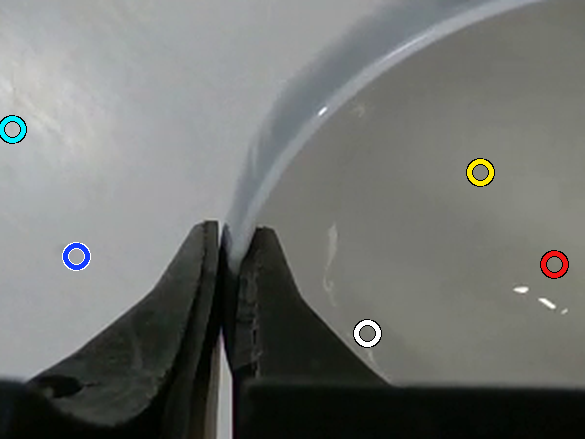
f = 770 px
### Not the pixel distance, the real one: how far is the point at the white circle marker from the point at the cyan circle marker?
I get 22.5 cm.

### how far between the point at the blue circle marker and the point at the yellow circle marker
About 23.1 cm apart.

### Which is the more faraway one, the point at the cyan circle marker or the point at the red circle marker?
The more distant is the point at the cyan circle marker.

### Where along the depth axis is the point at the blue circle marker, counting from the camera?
The point at the blue circle marker sits about 34.5 cm away.

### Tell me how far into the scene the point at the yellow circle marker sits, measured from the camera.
The camera is 16.0 cm from the point at the yellow circle marker.

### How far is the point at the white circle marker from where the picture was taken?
Looks like 16.8 cm.

